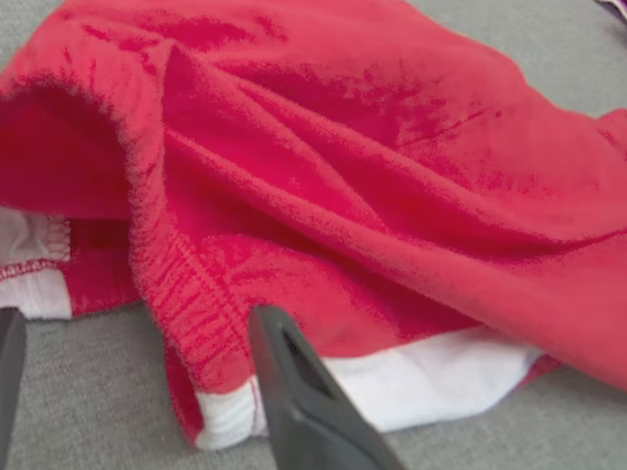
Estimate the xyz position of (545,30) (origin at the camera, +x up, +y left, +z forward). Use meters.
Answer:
(0.125, -0.138, 0.407)

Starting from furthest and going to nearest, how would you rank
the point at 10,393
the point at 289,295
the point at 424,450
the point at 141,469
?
the point at 424,450 → the point at 289,295 → the point at 141,469 → the point at 10,393

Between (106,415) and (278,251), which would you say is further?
(278,251)

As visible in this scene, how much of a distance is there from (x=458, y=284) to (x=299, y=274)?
0.044 m

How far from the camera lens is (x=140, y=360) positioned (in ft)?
0.475

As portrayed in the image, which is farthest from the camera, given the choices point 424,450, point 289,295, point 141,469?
point 424,450

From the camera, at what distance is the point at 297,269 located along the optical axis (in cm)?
15.5

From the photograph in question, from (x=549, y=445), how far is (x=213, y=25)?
0.547 ft

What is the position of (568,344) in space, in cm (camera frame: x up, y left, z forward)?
(-3.3, -7.3, 19.0)

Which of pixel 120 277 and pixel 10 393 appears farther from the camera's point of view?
pixel 120 277

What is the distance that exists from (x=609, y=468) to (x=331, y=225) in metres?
0.135

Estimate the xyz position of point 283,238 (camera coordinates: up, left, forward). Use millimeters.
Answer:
(-1, 8, 157)

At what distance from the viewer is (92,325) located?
143mm

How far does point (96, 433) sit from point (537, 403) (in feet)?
0.484

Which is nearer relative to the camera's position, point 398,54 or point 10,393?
point 10,393

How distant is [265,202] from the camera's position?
5.76 inches

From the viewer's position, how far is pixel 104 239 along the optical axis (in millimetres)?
149

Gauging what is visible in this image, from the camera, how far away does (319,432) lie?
0.255ft

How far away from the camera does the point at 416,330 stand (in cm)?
17.8

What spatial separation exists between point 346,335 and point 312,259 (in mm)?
23

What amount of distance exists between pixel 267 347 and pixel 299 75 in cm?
9.2

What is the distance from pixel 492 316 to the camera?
0.176 meters

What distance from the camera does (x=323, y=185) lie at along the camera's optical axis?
15.9cm
